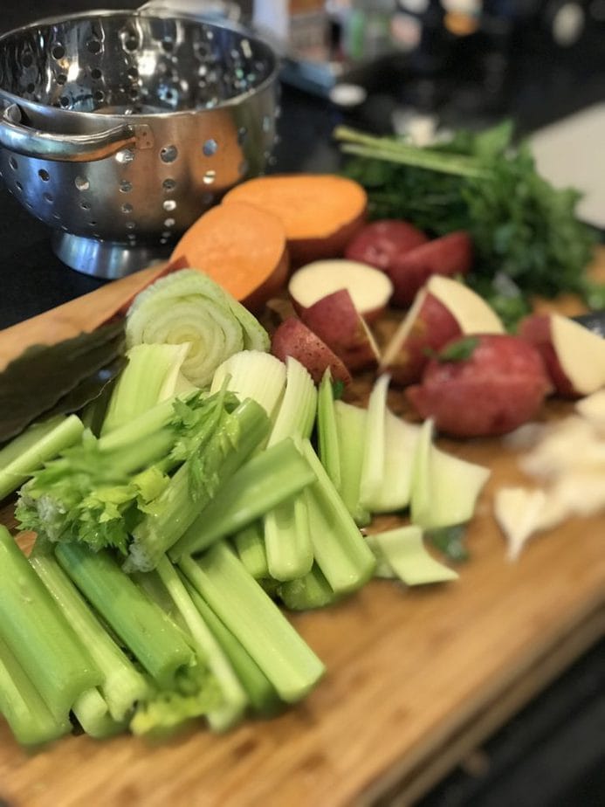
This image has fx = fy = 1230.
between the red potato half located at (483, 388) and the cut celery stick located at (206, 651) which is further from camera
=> red potato half
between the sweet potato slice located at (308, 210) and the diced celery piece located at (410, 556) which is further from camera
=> sweet potato slice
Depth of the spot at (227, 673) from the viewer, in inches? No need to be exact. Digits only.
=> 19
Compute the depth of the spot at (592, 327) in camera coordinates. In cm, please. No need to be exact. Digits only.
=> 63
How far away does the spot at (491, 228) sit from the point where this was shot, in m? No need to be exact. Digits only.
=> 0.67
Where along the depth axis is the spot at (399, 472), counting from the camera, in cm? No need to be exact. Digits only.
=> 56
